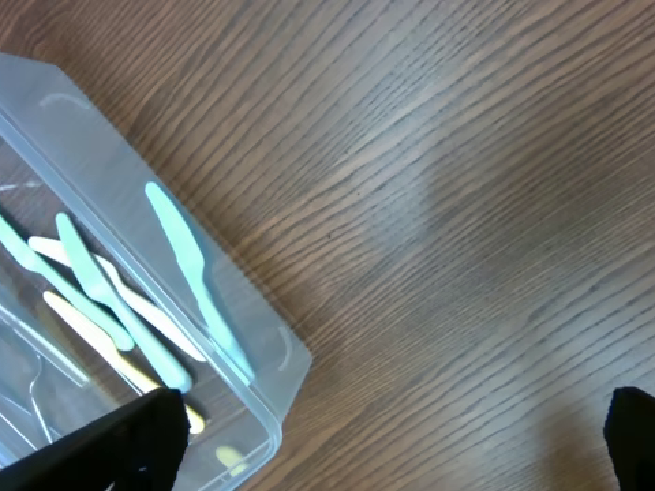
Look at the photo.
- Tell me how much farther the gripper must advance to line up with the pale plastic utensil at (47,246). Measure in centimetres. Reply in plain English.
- 25.0 cm along the approach axis.
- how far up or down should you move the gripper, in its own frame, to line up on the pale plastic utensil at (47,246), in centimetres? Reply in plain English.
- The gripper's vertical error to the pale plastic utensil at (47,246), expressed in its own frame, is 7.8 cm down.
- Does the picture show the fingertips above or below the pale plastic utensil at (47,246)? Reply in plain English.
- The fingertips appear below the pale plastic utensil at (47,246) in the picture.
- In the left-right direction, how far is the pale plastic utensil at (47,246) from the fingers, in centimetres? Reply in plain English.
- Roughly 28.1 cm left for the pale plastic utensil at (47,246).
